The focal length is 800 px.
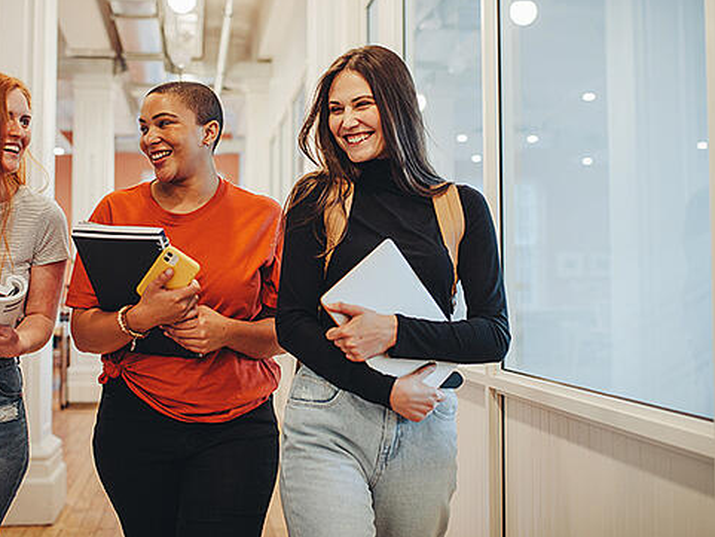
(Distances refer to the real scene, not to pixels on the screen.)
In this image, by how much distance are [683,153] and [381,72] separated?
0.56m

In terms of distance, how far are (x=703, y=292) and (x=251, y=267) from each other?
881mm

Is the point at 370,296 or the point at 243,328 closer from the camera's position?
the point at 370,296

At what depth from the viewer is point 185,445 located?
5.26 feet

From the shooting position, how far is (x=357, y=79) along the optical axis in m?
1.53

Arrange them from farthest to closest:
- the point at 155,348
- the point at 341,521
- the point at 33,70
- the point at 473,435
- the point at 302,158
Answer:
the point at 302,158, the point at 33,70, the point at 473,435, the point at 155,348, the point at 341,521

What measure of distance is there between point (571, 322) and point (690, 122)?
600 millimetres

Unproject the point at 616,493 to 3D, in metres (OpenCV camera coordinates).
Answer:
(0.49, 0.42, 1.53)

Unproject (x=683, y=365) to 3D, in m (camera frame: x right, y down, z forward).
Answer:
(0.55, 0.16, 1.38)

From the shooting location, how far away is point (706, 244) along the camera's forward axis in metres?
1.32

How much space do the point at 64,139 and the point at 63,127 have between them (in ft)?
0.67

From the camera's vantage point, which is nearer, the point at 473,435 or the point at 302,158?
the point at 473,435

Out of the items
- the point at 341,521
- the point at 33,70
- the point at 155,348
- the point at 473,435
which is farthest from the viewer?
the point at 33,70

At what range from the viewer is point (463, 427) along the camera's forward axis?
2420 millimetres

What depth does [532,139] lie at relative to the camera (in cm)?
205

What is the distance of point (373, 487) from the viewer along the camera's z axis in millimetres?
1416

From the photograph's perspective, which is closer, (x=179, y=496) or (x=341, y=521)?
(x=341, y=521)

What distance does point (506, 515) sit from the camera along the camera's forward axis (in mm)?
2045

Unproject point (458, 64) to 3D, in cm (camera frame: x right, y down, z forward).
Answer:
(32, -65, 257)

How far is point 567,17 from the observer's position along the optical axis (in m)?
1.87

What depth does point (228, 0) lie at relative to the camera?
224 inches

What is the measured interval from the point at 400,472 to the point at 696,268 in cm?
60

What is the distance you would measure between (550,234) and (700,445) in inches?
31.0
